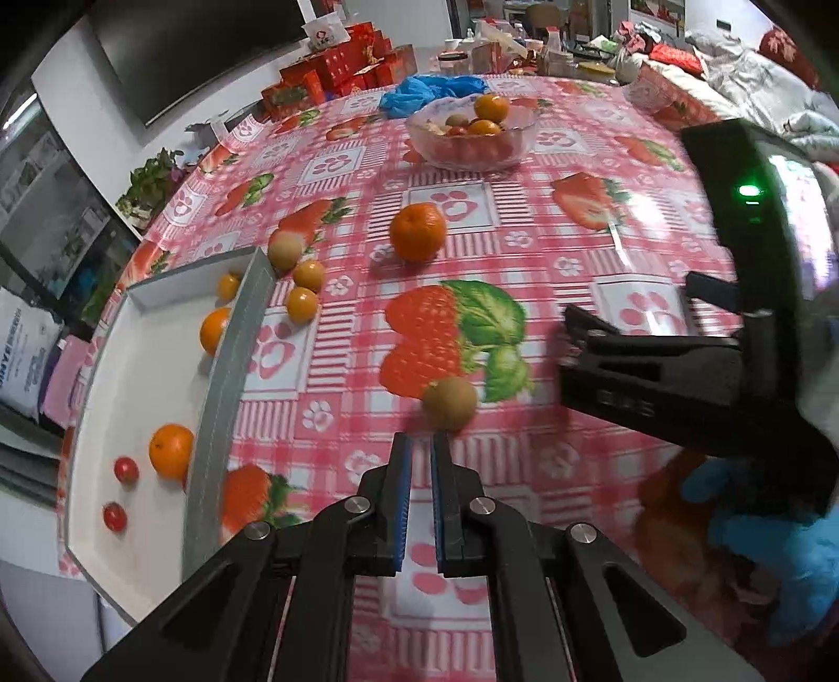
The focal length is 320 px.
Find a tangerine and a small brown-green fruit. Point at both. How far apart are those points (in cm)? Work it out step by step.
Tangerine: at (418, 232), depth ≈ 19.7 cm
Small brown-green fruit: at (450, 403), depth ≈ 14.9 cm
Gap across the image ≈ 10.3 cm
Depth gap = 19.7 − 14.9 = 4.8 cm
Distance = √(gap across the image² + depth gap²) = √(10.3² + 4.8²) = 11.4 cm
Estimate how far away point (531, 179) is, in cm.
24.8
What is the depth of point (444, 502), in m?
0.076
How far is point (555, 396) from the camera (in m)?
0.161
